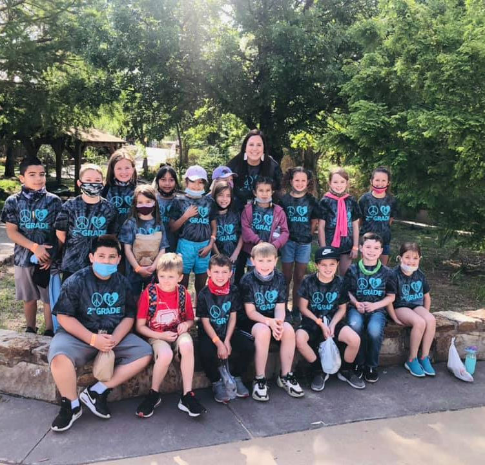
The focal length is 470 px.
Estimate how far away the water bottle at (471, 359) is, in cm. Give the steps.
Edges: (475, 347), (472, 376)
Physical span ≈ 24.1 cm
Span in pixels = sqrt((475 - 472)^2 + (376 - 347)^2) = 29 px
Depth = focal length * physical span / span in pixels = 470 * 24.1 / 29 = 390.6 cm
